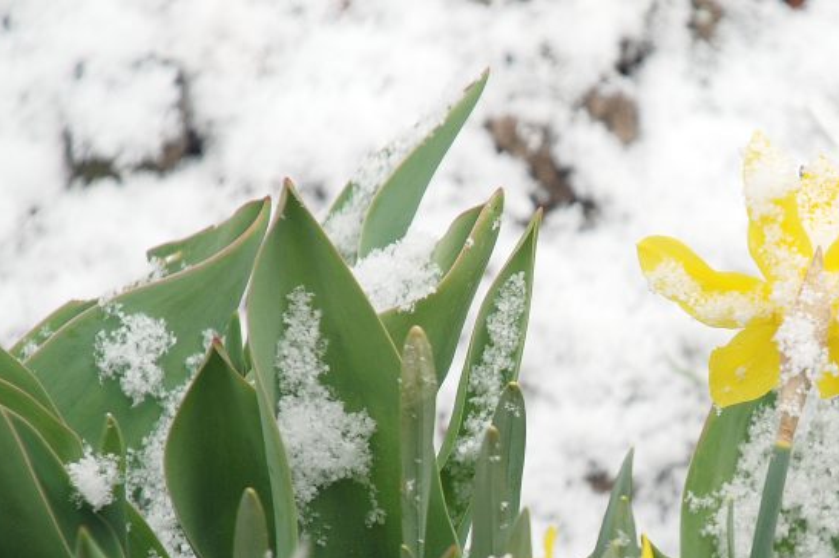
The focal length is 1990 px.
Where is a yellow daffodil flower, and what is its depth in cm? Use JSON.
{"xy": [802, 281], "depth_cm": 44.0}
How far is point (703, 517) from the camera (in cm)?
57.1
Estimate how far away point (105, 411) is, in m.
0.555
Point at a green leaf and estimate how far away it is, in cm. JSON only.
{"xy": [344, 380], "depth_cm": 50.3}
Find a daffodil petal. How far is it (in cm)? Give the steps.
Location: (775, 213)
Opposite edges: (758, 132), (792, 292)
Size in pixels = sqrt((792 - 758)^2 + (292 - 132)^2) = 164 px
True size ≈ 3.6 cm
Depth = focal length * true size / size in pixels = 1990 * 3.6 / 164 = 43.7 cm
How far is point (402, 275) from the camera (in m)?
0.582
